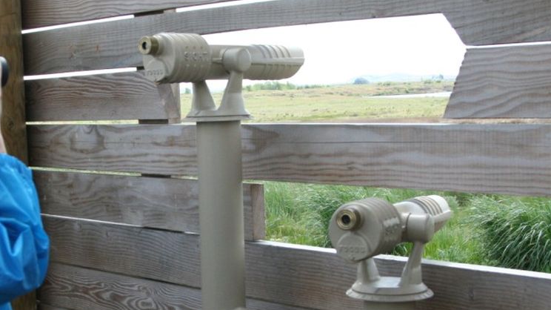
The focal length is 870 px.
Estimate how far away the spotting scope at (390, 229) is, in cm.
173.3
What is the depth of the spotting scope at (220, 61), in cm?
196.4
